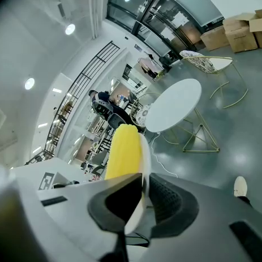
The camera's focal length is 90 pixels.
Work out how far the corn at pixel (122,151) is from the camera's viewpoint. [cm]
~12.8 cm

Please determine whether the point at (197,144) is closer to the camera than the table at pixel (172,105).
No

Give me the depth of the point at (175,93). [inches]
~22.0 in

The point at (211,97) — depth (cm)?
~87.0 cm

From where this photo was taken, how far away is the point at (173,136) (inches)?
~47.2 in

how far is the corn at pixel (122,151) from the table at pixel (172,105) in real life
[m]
~0.521 m

